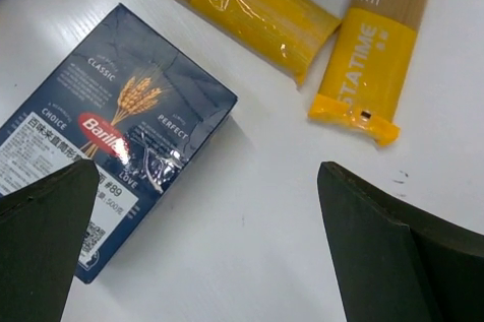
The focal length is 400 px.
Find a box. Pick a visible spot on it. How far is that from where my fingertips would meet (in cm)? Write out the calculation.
Where the fingertips would meet: at (205, 169), depth ≈ 14.9 cm
Box: at (127, 105), depth ≈ 33.8 cm
Forward = object depth - fingertip depth = 33.8 - 14.9 = 18.9 cm
Right of the fingertips ≈ -7.4 cm
Down from the fingertips ≈ -3.0 cm
Straight-line distance = √(forward² + right² + down²) = √(18.9² + (-7.4)² + (-3.0)²) = 20.5 cm
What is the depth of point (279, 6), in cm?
41.3
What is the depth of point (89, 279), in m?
0.311
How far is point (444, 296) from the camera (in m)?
0.065
